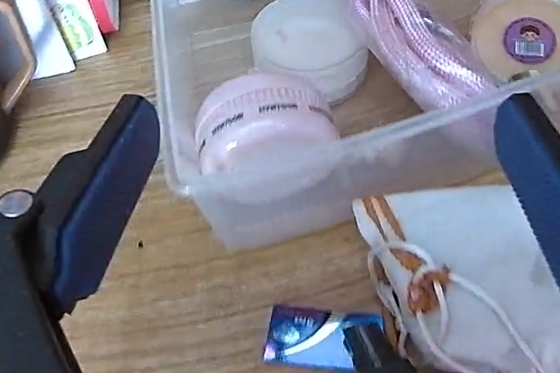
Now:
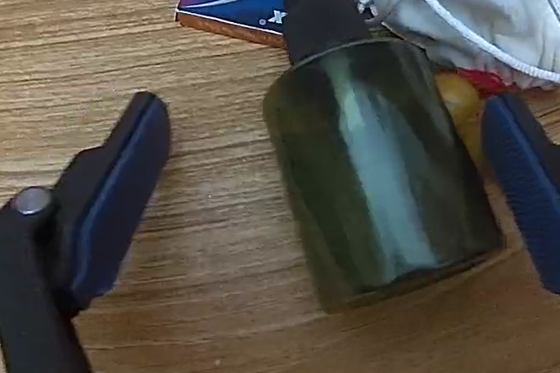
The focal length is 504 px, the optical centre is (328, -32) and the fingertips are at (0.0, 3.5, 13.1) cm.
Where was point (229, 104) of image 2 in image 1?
out of view
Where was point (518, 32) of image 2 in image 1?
out of view
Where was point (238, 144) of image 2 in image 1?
out of view
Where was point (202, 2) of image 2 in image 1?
[282, 350]
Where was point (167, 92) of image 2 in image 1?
out of view
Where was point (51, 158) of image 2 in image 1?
out of view
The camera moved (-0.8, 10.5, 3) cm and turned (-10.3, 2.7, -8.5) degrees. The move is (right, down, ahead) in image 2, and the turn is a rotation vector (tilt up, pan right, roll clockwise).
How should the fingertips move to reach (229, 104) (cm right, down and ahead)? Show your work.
In image 1: out of view, so can't triangulate
Depth ≈ 13.4 cm
Right of the camera ≈ -2.7 cm
Down from the camera ≈ 3.8 cm
Offset = (right, down, depth) − fingertips = (-2.7, 3.8, 13.4) − (0.0, 3.5, 13.1) = (-2.7, 0.3, 0.3) cm
Between the fingers? maybe
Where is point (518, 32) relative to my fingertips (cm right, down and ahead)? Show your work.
In image 1: out of view, so can't triangulate
Depth ≈ 11.5 cm
Right of the camera ≈ 4.6 cm
Down from the camera ≈ 1.6 cm
Offset = (right, down, depth) − fingertips = (4.6, 1.6, 11.5) − (0.0, 3.5, 13.1) = (4.6, -1.9, -1.6) cm
Between the fingers? no
